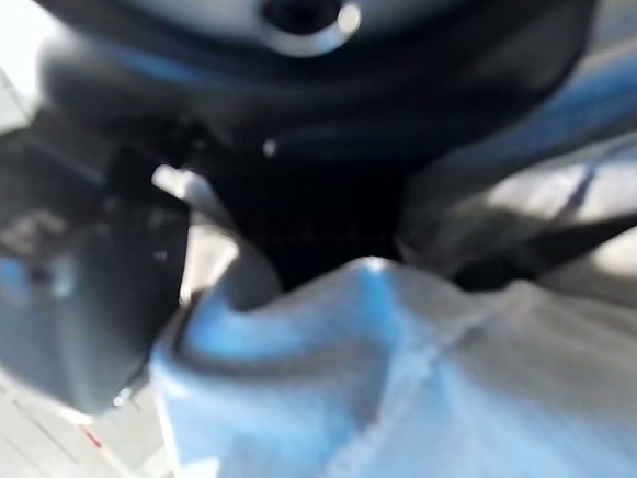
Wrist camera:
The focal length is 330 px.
Checking: how far is pixel (180, 23) from pixel (168, 365) in m? 0.059 m
What distance is pixel (180, 23) from the camera at in m? 0.055 m
Find out if pixel (168, 365) is farther than 0.04 m from the camera
(yes/no) Yes
How far are pixel (272, 74) and pixel (567, 124) from each other in m? 0.068 m
How far is it from pixel (421, 100) over to pixel (236, 351) in m? 0.064 m
How far does pixel (567, 124) lie from the point of view of this shot in m? 0.078 m
please estimate depth for pixel (421, 100)
Answer in m. 0.073 m
